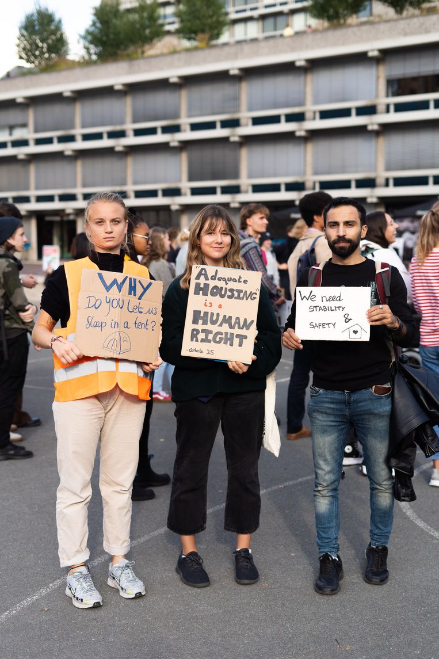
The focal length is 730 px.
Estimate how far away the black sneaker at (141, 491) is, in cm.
579.7
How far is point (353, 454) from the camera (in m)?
6.70
